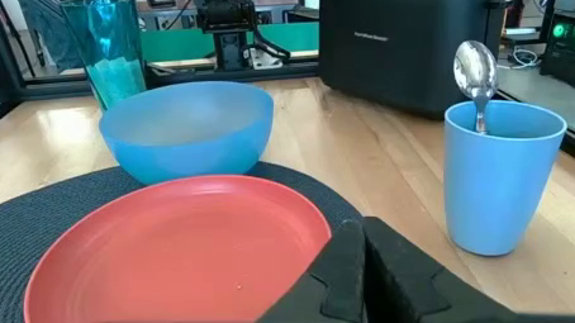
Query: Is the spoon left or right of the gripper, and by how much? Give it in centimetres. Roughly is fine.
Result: right 12 cm
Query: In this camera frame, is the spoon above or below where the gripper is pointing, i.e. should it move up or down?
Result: up
